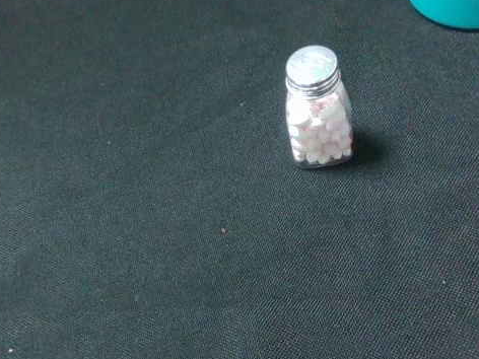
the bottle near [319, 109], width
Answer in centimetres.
The bottle near [319, 109]: about 4 cm.
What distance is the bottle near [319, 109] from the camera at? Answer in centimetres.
39 cm or so.
